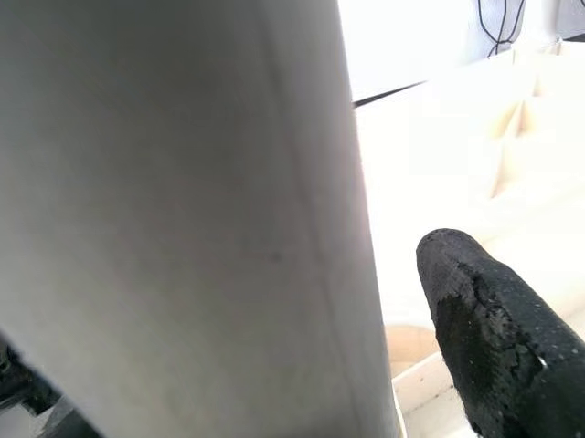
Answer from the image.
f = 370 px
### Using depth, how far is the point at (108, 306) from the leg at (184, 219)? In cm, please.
1.6 centimetres

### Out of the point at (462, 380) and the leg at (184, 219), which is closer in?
the leg at (184, 219)

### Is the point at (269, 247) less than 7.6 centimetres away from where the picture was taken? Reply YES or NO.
YES

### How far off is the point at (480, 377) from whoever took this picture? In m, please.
0.066 metres

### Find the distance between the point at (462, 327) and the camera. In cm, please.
7.2 centimetres

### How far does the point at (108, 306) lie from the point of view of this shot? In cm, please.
4.6 centimetres

